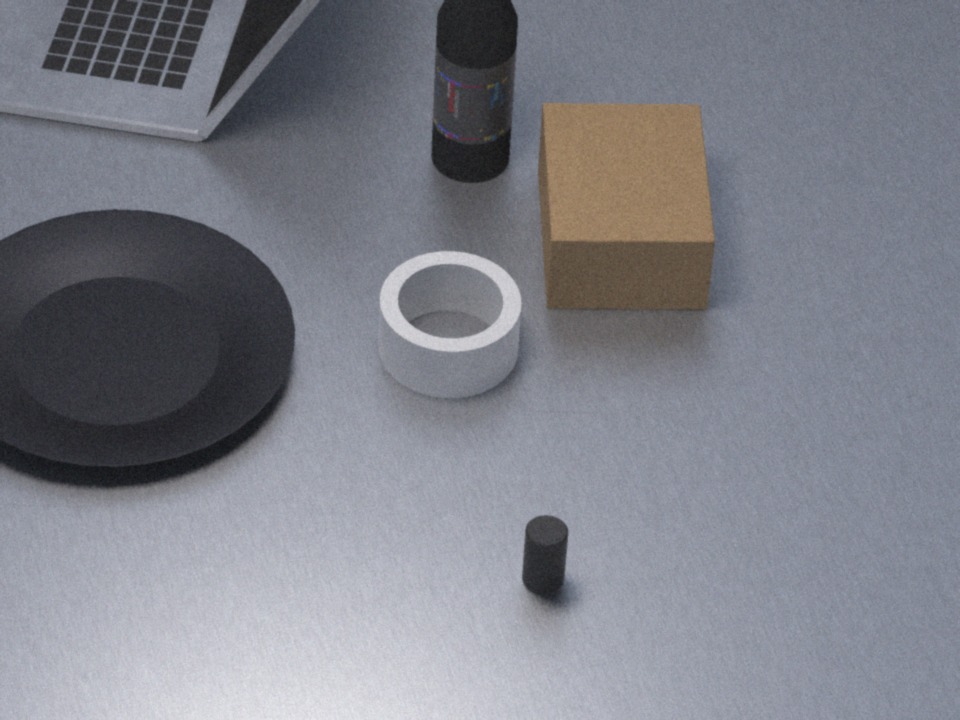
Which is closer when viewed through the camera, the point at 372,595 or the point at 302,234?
the point at 372,595

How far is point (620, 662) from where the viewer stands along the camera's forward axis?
2.52m

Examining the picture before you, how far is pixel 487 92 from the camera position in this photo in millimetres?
2776

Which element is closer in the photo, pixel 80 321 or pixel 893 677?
pixel 893 677

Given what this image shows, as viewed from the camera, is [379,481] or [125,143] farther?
[125,143]

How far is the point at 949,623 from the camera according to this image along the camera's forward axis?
8.380 feet

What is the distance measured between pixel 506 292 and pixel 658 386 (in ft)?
0.42

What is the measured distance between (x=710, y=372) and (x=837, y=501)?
0.488 ft

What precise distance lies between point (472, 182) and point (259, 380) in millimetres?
275

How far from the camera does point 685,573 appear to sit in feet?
8.45

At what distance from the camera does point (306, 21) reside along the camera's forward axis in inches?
116.63

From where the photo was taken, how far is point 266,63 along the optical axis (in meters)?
2.79

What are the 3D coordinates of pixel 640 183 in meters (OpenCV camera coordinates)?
(0.118, -0.129, 2.744)

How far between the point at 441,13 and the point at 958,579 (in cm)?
56.8

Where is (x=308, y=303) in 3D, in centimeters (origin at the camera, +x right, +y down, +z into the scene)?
(-12.6, -4.1, 274.3)

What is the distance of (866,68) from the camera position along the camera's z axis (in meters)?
2.95

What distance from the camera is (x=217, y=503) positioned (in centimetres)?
260.3
